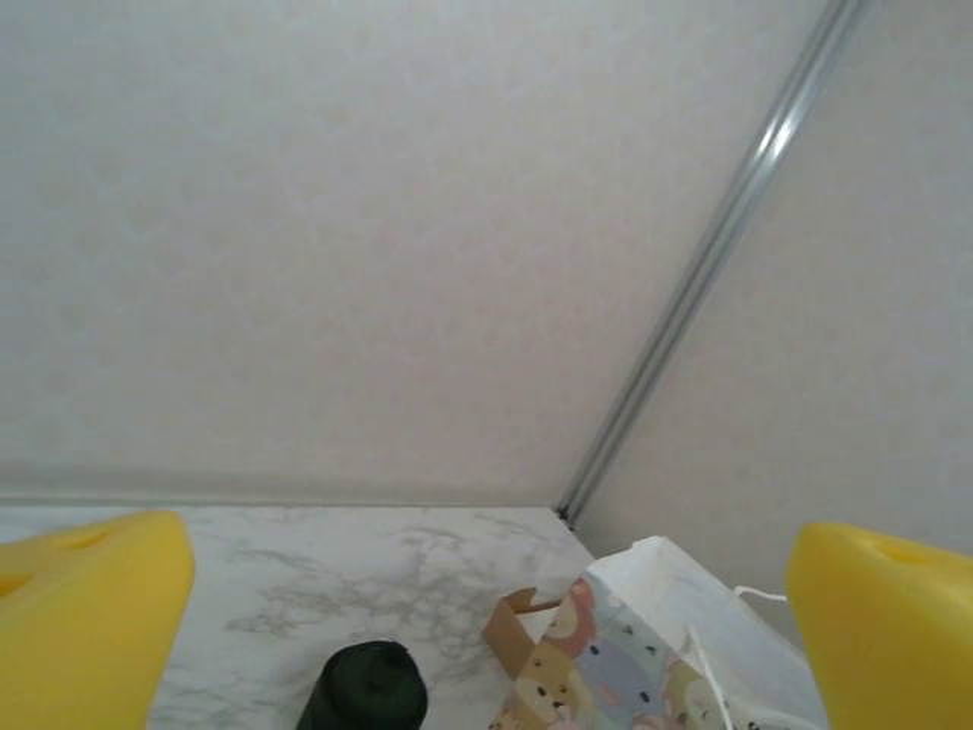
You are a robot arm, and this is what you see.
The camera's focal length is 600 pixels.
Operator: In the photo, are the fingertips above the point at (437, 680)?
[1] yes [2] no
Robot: 1
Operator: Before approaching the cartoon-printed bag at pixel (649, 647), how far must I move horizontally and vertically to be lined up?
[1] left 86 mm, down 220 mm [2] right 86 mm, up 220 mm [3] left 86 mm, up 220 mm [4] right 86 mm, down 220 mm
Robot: 4
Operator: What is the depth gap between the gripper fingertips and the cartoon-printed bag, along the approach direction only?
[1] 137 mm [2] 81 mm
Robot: 1
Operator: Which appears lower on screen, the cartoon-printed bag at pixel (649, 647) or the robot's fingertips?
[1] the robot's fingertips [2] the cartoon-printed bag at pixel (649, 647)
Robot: 2
